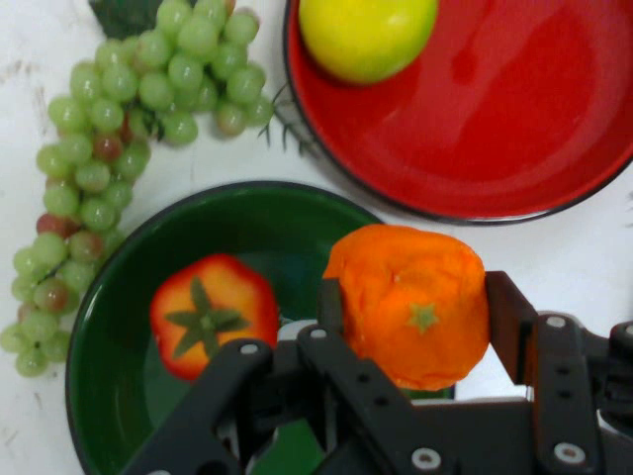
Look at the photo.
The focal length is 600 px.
- green plate (x, y): (x=119, y=328)
- pixel of the tomato: (x=213, y=316)
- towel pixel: No towel visible
- orange fruit position in the image: (x=413, y=302)
